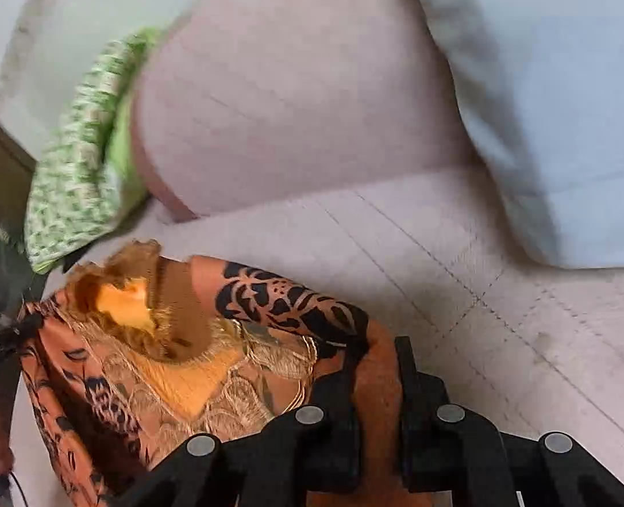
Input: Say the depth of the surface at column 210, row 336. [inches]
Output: Looks like 7.4 in.
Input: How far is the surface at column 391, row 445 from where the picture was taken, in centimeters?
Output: Depth: 8.1 cm.
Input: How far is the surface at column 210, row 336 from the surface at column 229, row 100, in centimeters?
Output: It comes to 26.5 cm.
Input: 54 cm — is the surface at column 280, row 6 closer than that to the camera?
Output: yes
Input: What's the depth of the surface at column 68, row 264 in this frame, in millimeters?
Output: 618 mm from the camera.
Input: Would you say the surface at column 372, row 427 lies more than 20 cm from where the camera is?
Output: no
